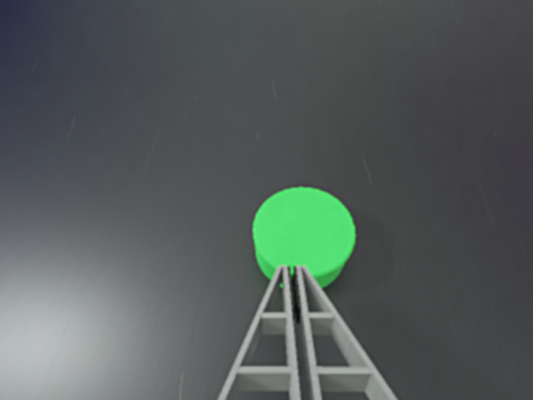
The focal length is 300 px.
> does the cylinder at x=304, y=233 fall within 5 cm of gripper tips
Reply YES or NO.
YES
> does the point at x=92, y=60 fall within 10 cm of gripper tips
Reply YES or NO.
NO
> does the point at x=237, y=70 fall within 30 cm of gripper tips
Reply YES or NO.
YES
